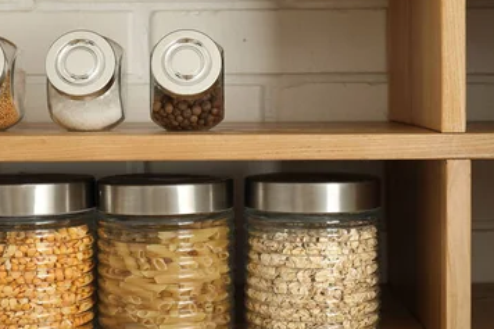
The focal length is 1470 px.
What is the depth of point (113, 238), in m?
1.240
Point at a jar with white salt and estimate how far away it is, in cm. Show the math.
Position in the image: (85, 82)
Endpoints: (79, 31), (90, 131)
Apparent size = sqrt((90 - 79)**2 + (131 - 31)**2) = 101 px
True size ~ 8.4 cm
Depth = focal length * true size / apparent size = 1470 * 8.4 / 101 = 122.3 cm
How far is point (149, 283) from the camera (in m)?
1.223
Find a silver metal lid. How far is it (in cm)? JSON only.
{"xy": [24, 195], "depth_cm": 123.1}
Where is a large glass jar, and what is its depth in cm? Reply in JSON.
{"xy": [312, 258], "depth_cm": 121.7}
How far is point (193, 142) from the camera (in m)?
1.204
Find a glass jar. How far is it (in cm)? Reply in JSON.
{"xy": [165, 260], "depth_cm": 122.2}
